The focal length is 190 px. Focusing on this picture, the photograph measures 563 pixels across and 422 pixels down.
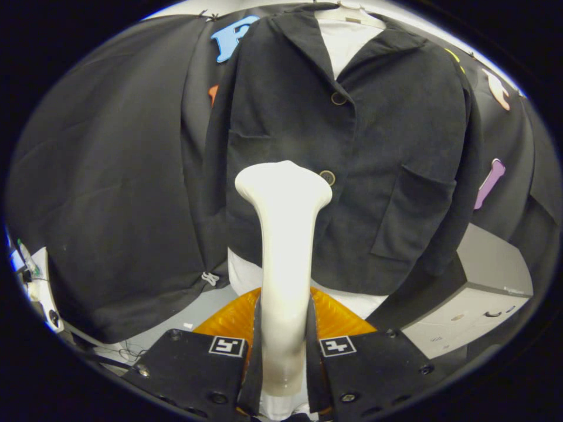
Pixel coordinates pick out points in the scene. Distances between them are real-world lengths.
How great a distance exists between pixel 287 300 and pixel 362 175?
7.58 inches

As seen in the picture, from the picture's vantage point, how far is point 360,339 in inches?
2.36

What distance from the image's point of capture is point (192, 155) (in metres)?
0.794

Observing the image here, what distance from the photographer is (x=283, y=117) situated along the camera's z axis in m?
0.227

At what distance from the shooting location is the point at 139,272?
790 millimetres

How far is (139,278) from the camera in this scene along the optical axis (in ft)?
2.626

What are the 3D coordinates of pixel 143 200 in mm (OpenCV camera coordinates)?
(-649, -58, 709)

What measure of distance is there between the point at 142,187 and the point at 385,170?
90.1 cm

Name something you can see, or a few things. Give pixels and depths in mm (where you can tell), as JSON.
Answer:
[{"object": "steamer", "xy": [285, 252], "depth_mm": 121}, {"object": "grey cabinet", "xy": [478, 299]}, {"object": "jacket", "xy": [352, 164], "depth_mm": 222}]

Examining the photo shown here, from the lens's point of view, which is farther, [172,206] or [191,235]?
[191,235]

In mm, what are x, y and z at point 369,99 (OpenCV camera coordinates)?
(111, -165, 182)

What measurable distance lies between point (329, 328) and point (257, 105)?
297 mm

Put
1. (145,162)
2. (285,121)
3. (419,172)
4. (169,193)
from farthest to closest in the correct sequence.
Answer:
(169,193)
(145,162)
(285,121)
(419,172)

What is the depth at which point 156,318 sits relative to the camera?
2.691ft

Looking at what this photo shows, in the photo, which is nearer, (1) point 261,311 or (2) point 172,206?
(1) point 261,311

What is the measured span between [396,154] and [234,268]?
0.375m

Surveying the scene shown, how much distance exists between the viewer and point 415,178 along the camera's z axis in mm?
193

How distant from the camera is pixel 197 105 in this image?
2.127ft
